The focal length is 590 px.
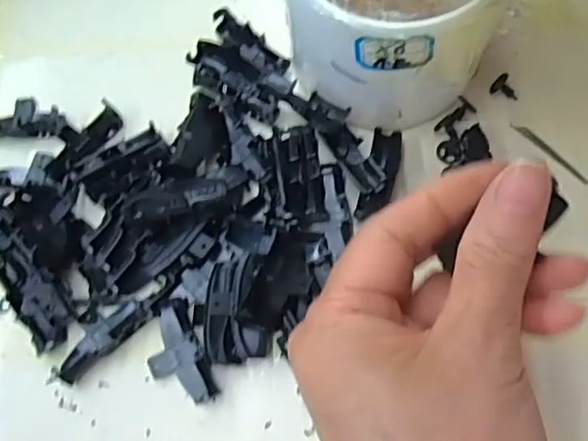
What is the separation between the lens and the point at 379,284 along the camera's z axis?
168mm

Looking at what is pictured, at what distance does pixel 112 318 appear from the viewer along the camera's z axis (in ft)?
0.795

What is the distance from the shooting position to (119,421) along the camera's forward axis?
23.1 cm

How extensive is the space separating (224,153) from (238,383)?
3.86 inches

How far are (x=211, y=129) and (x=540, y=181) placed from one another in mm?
146

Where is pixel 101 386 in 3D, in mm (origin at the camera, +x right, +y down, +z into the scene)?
(-77, 66, 236)

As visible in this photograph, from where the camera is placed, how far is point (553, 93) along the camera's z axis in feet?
0.867

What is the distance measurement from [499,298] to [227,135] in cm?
14.9

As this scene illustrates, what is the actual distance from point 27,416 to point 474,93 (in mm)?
232

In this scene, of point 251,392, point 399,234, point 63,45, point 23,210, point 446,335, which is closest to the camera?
point 446,335

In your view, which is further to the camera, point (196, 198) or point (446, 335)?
point (196, 198)

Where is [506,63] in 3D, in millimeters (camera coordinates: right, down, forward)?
(98, -73, 270)

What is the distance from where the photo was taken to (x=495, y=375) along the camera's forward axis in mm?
144

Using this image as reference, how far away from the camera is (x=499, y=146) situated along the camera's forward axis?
0.849ft

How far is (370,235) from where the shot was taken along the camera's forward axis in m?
0.175

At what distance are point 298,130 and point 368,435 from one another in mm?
144

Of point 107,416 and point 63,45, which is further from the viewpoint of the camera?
point 63,45

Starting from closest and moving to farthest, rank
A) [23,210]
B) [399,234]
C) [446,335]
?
[446,335]
[399,234]
[23,210]

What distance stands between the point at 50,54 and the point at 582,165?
0.252 metres

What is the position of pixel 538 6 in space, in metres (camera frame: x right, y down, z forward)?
(0.116, -0.101, 0.277)

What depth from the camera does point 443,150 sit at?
0.257m

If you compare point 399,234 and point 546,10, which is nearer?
point 399,234

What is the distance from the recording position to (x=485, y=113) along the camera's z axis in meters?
0.261
